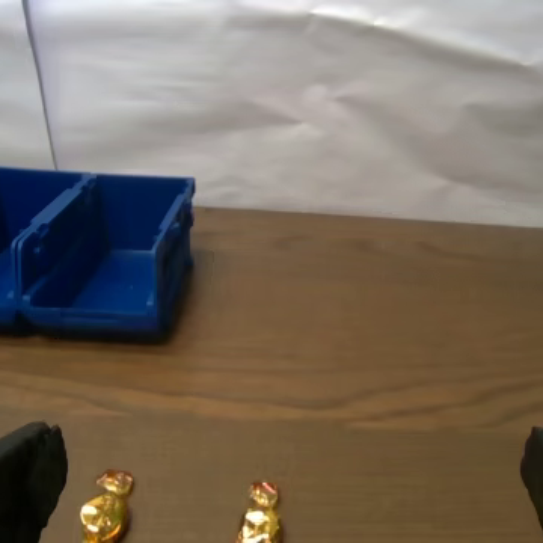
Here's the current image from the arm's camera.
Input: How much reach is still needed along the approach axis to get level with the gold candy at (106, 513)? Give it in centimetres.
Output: Approximately 8.3 centimetres.
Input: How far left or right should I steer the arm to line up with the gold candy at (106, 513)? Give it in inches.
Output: About 3.8 inches left, I think.
